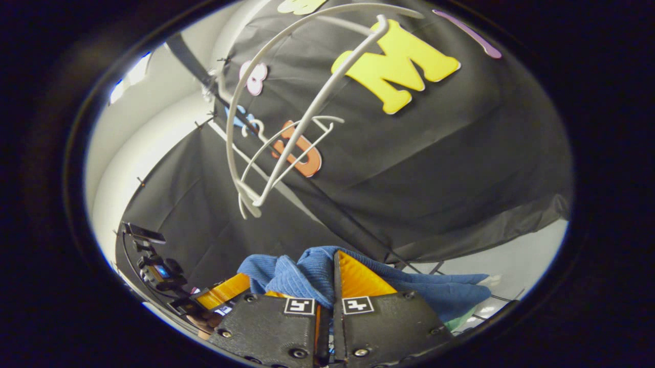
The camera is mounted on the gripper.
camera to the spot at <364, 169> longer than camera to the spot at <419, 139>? yes
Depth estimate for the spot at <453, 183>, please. About 54.1 centimeters from the camera.
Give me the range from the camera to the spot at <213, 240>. The depth is 84.3 centimeters.
